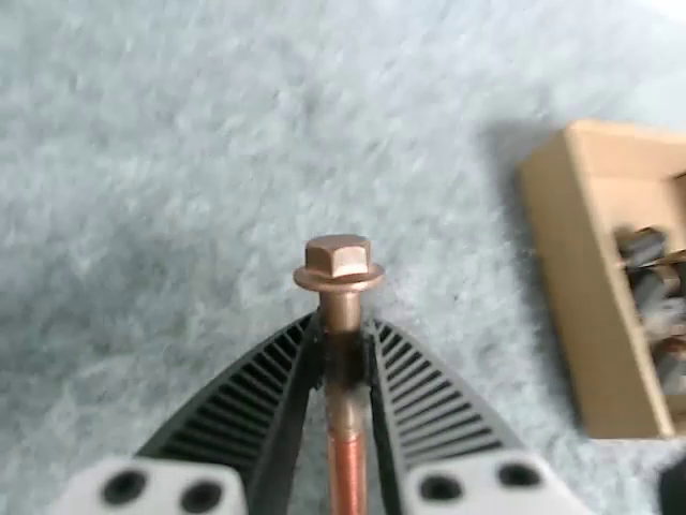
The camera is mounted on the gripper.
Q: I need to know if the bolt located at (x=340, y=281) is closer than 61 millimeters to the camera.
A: No
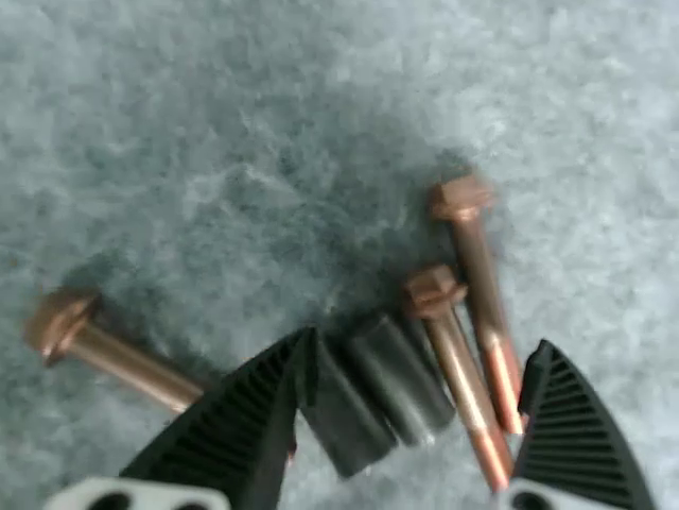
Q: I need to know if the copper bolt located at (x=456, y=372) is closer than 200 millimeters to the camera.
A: Yes
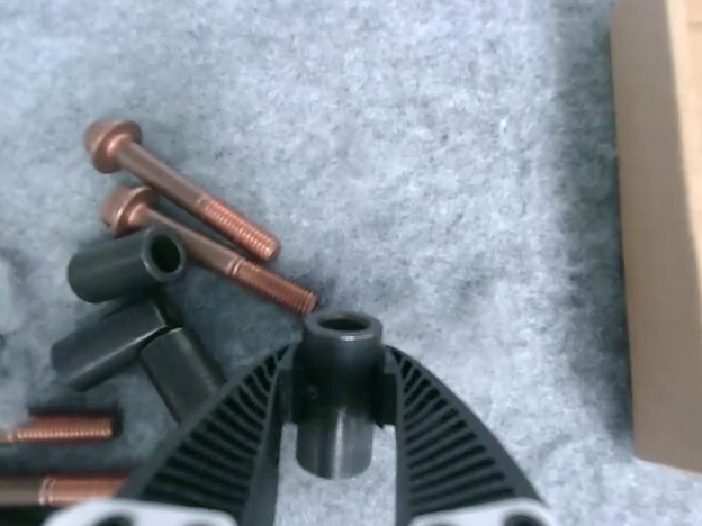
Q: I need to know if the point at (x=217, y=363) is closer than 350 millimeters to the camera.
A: Yes
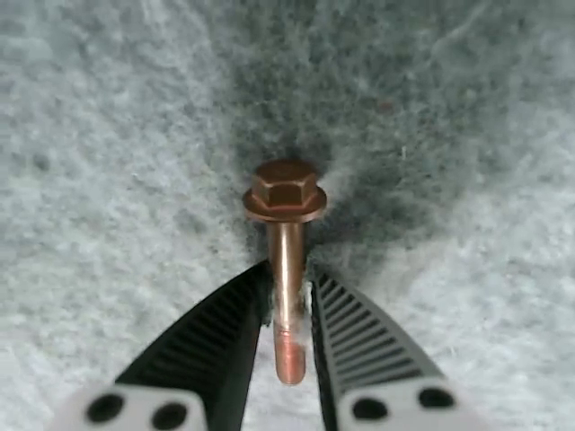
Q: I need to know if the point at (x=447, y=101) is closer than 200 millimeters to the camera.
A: Yes
